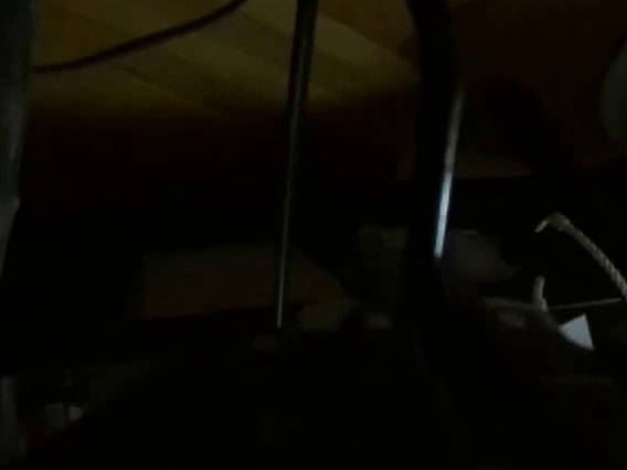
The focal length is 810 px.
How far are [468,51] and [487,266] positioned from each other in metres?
0.35

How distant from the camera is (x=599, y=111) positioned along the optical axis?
1.51 m

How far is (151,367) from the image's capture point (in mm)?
816

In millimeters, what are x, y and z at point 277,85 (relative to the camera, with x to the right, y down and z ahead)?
(-54, -221, 1182)

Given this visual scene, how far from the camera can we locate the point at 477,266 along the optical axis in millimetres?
1172

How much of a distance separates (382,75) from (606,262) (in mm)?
421

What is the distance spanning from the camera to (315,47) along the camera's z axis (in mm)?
1155

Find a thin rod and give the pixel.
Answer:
(304, 12)

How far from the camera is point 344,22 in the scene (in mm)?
1143

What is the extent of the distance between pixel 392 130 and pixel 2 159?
1045 millimetres

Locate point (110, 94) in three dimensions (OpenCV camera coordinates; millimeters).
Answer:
(-276, -192, 1074)

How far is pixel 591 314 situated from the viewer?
3.609 feet

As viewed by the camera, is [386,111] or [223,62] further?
[386,111]

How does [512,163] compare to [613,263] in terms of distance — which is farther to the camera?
[512,163]

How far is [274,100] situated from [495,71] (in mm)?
381

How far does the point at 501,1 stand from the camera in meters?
1.22

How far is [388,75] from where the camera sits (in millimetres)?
1250
